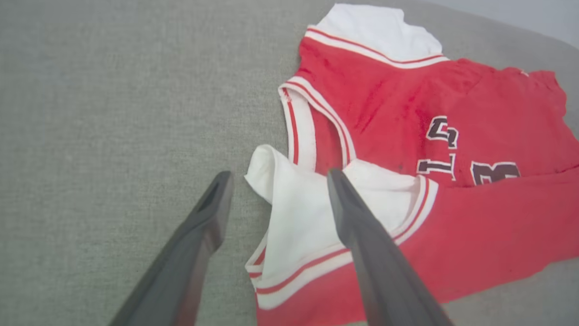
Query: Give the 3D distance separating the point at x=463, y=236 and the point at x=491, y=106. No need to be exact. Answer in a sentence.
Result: As the crow flies, the point at x=463, y=236 to the point at x=491, y=106 is 17 centimeters.
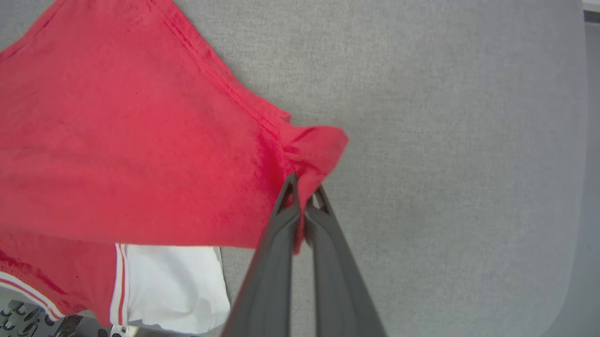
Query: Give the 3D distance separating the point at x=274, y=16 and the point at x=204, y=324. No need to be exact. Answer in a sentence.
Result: As the crow flies, the point at x=274, y=16 to the point at x=204, y=324 is 30 centimeters.
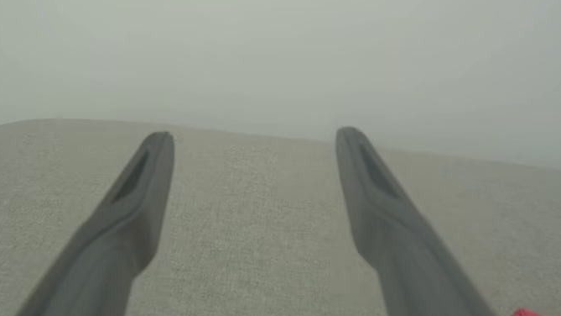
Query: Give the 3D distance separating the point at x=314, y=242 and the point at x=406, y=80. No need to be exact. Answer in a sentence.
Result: As the crow flies, the point at x=314, y=242 to the point at x=406, y=80 is 38 centimeters.
